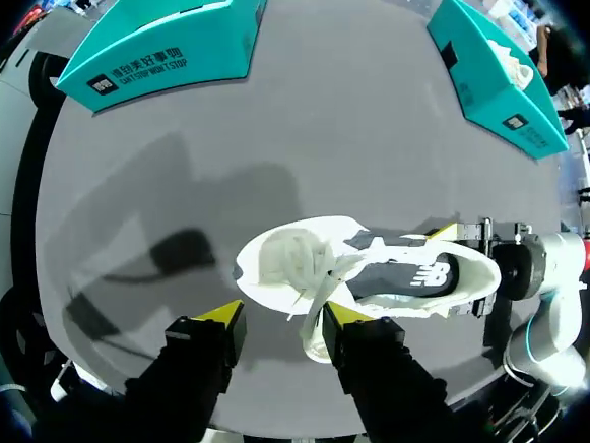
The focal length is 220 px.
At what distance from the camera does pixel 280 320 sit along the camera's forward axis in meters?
0.258

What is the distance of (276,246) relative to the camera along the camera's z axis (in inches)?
8.62

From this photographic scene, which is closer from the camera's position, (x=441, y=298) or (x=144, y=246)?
(x=441, y=298)

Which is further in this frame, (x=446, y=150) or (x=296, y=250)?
(x=446, y=150)

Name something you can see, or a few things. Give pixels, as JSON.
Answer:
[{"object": "tongue", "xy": [317, 307]}]

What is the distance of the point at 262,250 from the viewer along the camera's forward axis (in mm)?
217

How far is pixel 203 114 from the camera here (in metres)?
0.270

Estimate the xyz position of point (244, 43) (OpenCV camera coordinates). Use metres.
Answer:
(-0.069, -0.247, 0.215)

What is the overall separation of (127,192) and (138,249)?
93mm

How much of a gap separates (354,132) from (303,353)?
0.311 metres

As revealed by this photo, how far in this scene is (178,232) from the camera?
0.858 ft

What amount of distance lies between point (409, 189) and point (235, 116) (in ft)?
0.871

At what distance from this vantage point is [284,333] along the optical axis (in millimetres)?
257

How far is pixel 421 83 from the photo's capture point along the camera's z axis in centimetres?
27.8

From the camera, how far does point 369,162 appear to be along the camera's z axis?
27.0cm

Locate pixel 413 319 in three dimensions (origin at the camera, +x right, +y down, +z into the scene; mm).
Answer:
(177, 145, 261)

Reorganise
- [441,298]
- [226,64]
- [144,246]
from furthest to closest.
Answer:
[144,246] > [226,64] > [441,298]

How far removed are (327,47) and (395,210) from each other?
29.7 centimetres
